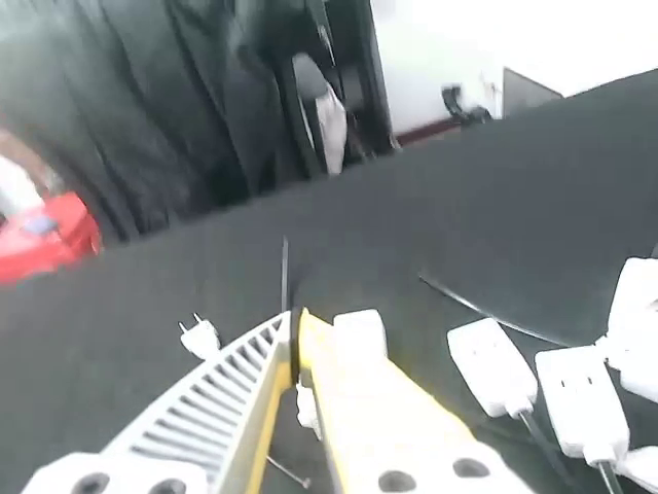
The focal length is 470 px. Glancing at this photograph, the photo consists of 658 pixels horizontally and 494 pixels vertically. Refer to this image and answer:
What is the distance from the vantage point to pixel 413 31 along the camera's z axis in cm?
134.9

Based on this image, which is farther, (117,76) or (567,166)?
(117,76)

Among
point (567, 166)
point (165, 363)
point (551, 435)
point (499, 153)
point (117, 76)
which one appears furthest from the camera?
point (117, 76)

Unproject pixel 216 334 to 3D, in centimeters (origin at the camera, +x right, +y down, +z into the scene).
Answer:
(-6.9, 6.4, 32.0)

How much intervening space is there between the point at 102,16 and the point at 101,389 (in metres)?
0.439

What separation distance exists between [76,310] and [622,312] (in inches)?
14.83

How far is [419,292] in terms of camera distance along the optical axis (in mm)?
306

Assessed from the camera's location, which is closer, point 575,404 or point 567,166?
point 575,404

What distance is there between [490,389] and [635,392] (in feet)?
0.230

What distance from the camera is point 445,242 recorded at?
332 mm

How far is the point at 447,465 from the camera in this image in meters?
0.071

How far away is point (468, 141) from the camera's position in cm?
40.7

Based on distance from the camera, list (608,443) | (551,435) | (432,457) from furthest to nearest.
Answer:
(551,435)
(608,443)
(432,457)

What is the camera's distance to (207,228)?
0.410 m

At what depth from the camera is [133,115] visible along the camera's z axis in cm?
61.5

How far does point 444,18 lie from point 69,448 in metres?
1.379

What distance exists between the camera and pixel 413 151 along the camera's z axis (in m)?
0.417

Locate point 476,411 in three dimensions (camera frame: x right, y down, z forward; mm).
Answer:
(82, 88, 244)

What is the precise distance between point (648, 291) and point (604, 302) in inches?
0.97

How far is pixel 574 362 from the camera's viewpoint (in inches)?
9.18

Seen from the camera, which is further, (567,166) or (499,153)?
(499,153)

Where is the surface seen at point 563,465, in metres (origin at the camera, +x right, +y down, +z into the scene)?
(0.114, 0.104, 0.217)
